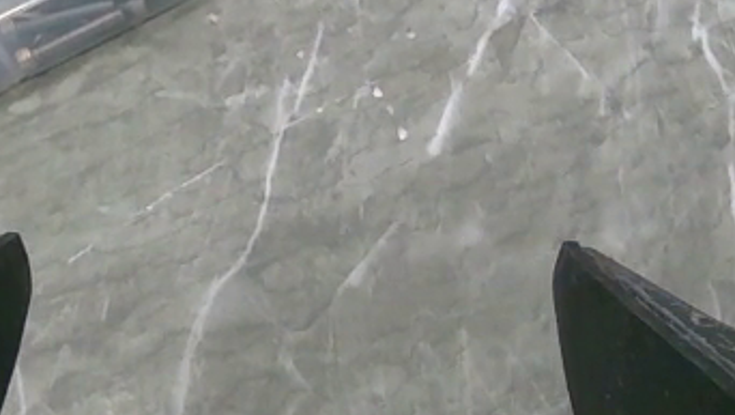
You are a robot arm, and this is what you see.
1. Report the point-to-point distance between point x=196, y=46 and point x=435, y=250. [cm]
Roughly 10.0cm in a straight line.
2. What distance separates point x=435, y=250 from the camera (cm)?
Roughly 24.4cm from the viewpoint.
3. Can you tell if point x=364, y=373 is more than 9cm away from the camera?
Yes.
